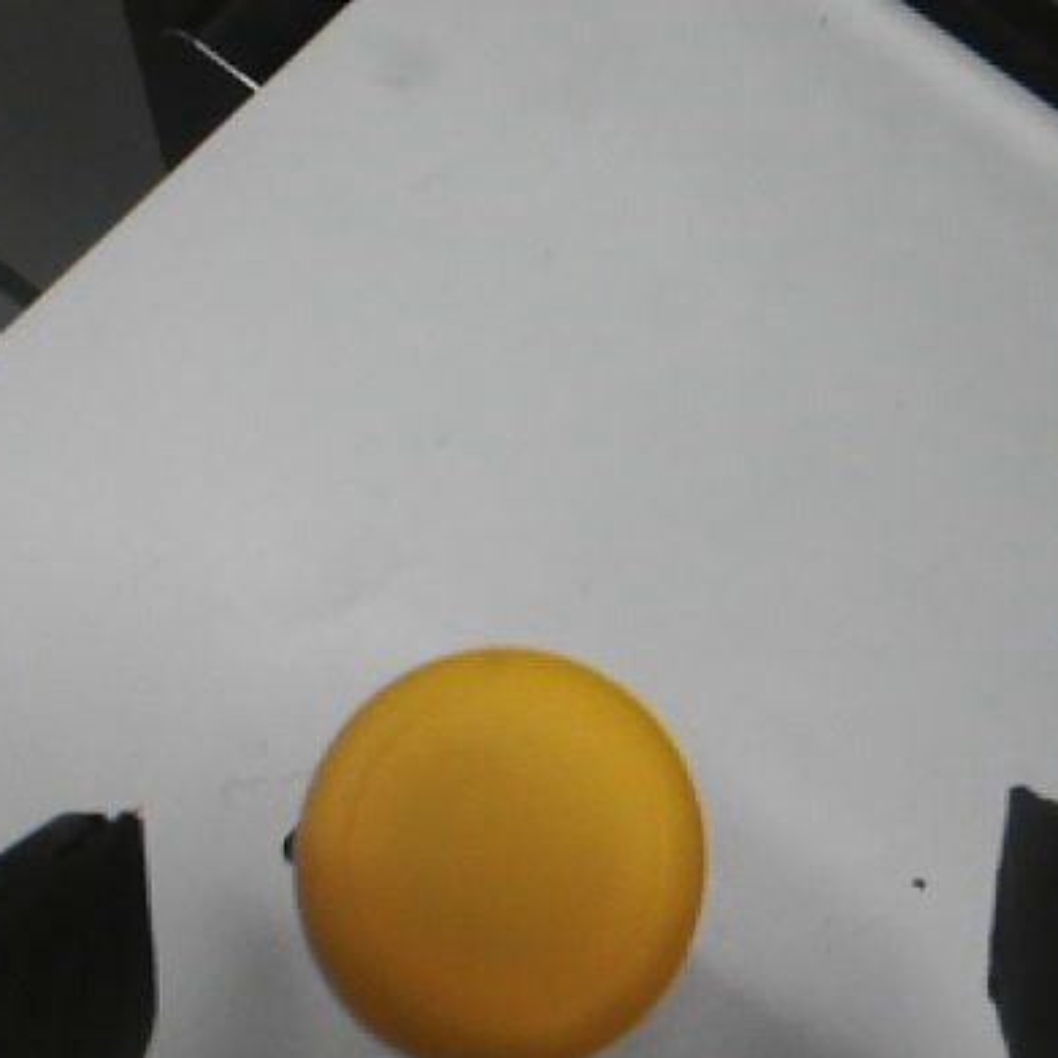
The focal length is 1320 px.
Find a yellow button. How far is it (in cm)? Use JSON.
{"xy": [501, 826], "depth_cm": 12.5}
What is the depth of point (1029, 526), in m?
0.23
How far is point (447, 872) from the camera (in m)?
0.12
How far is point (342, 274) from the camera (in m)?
0.22
